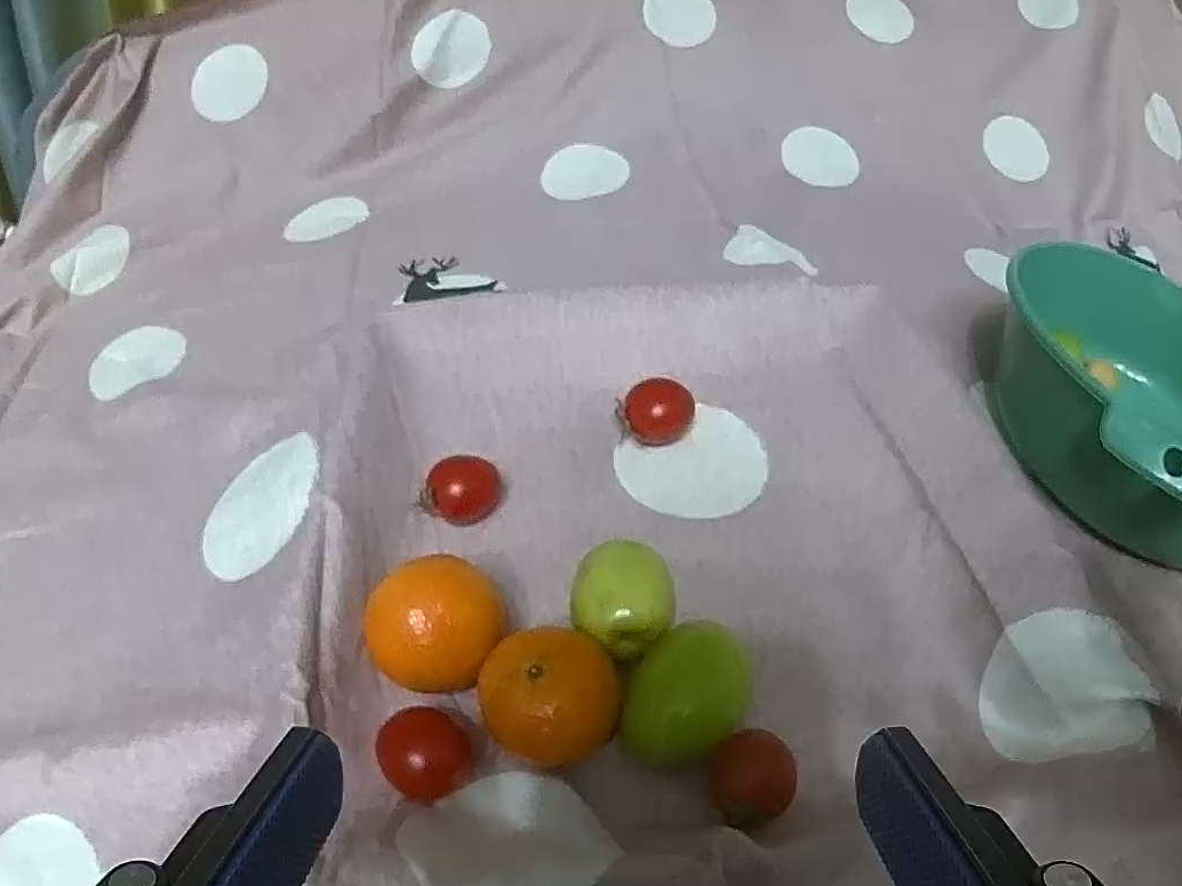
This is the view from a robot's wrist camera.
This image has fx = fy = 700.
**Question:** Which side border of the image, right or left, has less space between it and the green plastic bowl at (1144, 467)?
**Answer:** right

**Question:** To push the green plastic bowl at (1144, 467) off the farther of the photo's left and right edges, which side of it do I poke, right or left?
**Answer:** right

